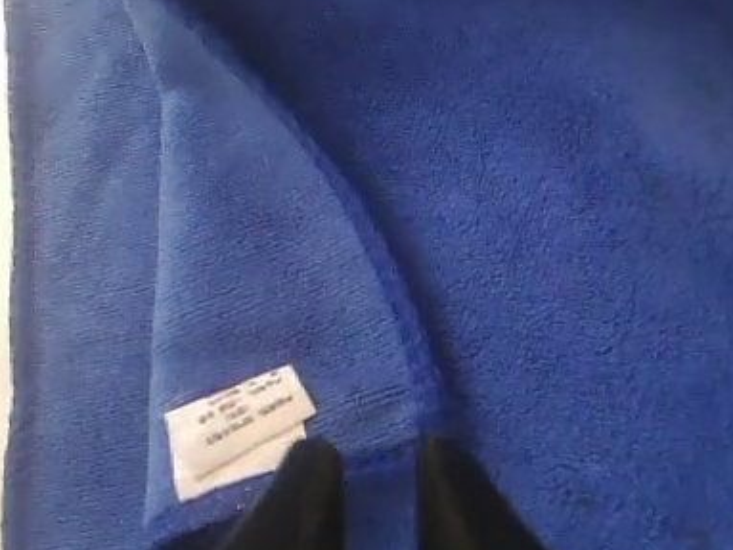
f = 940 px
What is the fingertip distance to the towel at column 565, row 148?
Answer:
~3.5 in
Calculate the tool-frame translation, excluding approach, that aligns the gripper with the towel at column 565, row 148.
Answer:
1.5 in right; 1.1 in up
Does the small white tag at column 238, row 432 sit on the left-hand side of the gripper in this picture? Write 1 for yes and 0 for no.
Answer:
1
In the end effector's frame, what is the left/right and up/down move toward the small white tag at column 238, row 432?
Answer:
1.0 in left; 0.8 in down
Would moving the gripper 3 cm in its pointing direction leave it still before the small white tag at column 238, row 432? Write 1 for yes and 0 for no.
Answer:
1
